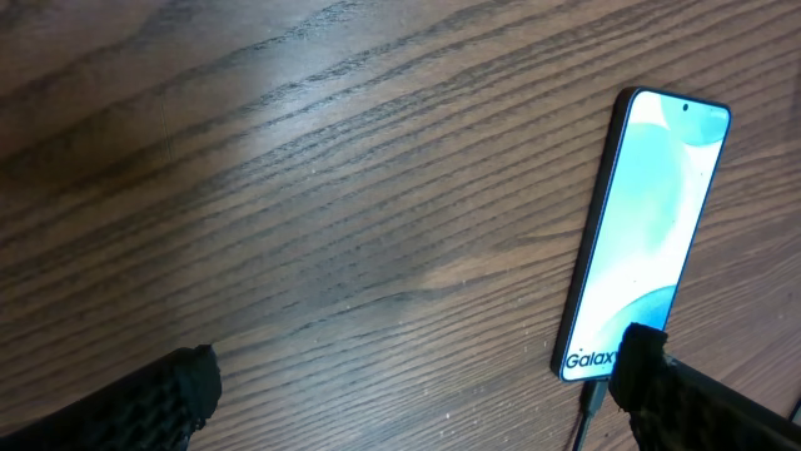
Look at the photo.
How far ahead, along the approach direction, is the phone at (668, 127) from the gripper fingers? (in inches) 5.1 inches
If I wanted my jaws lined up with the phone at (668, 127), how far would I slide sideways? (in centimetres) Right: 13.2 centimetres
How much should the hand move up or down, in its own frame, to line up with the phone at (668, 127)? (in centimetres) Up: 2.9 centimetres
